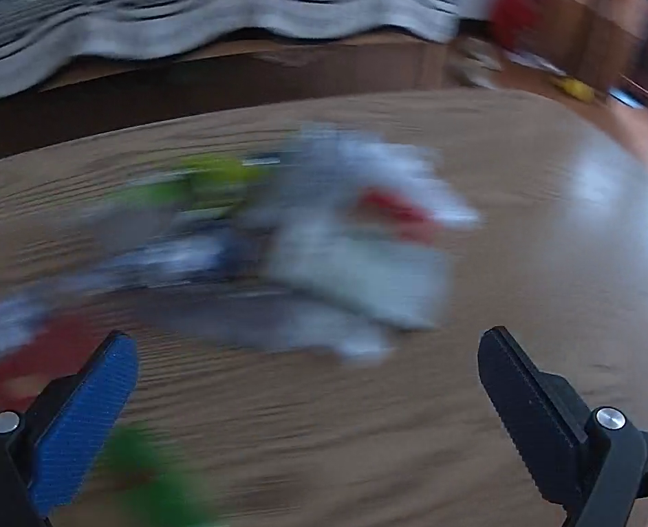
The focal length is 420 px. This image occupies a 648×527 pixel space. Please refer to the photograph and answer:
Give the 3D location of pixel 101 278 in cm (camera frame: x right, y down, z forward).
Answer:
(-13.4, 1.2, 23.0)

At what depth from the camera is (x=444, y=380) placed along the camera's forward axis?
0.257 m

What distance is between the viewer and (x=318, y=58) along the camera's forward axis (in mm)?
1617

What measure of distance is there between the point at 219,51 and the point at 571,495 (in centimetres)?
110.5

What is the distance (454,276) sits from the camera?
31.5cm

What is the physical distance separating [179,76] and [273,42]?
602 mm

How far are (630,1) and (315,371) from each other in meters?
2.148

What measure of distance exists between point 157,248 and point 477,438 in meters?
0.226

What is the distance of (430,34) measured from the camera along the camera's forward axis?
3.630ft

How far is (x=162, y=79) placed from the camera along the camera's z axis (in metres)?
1.365

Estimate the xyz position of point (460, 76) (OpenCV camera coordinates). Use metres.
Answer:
(0.594, -0.779, 1.608)

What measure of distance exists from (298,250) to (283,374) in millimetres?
79

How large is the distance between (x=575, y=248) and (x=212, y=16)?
918 mm

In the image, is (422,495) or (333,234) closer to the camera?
(422,495)

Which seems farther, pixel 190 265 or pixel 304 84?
pixel 304 84

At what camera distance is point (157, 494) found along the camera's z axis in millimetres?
174

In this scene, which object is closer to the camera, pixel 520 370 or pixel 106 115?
pixel 520 370

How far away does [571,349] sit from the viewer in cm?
27.5

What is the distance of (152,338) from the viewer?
25.7 centimetres

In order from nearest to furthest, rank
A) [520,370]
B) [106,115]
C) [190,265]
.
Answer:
[520,370] < [190,265] < [106,115]

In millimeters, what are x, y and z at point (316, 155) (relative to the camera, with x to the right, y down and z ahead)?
(-5, -80, 305)

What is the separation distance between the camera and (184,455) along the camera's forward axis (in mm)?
211

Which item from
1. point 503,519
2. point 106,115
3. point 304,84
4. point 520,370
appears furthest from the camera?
point 304,84
